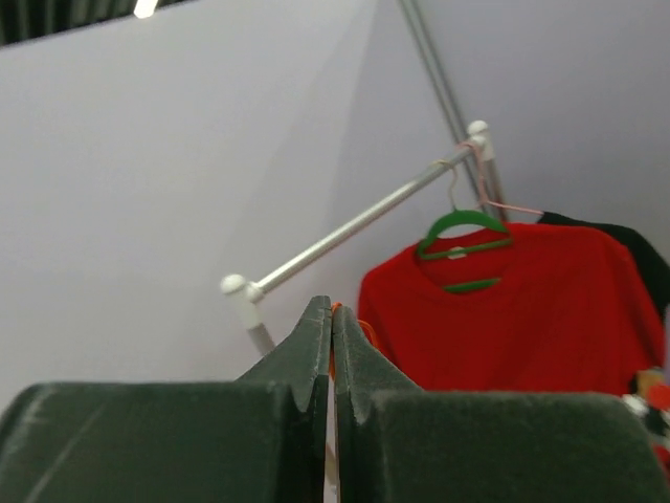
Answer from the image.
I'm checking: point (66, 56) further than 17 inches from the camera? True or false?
true
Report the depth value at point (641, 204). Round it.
approx. 31 inches
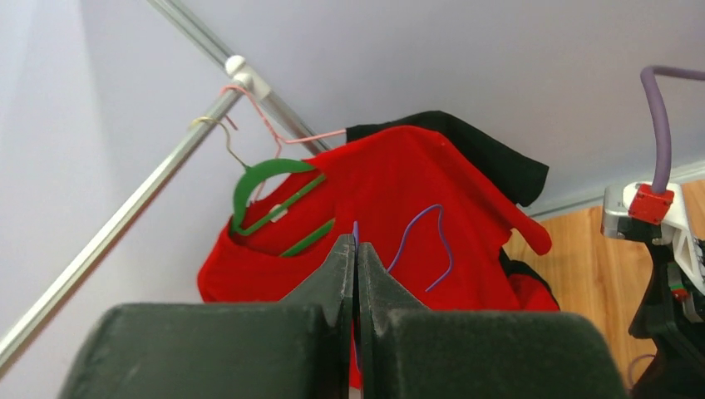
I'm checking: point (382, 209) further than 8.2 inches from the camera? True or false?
true
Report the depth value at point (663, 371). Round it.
approx. 10 inches
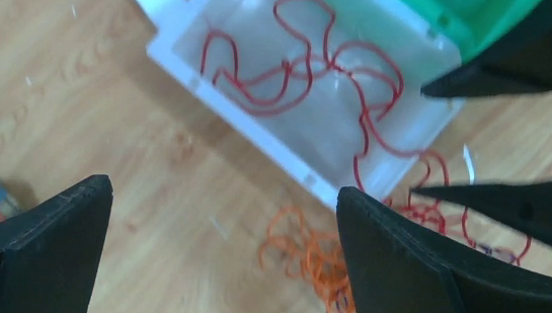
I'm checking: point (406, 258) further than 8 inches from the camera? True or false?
false
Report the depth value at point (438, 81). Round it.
approx. 10 inches
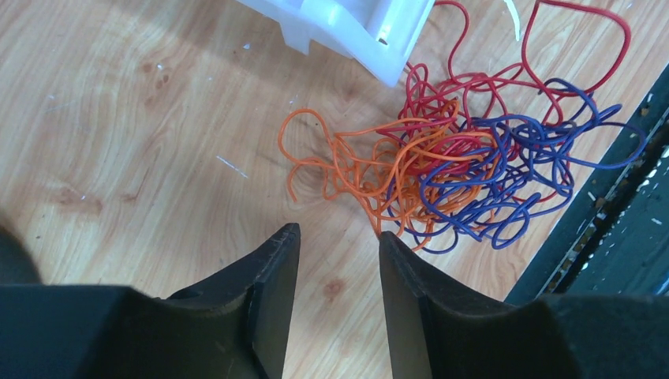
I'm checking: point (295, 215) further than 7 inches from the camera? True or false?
true
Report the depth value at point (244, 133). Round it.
approx. 8 inches
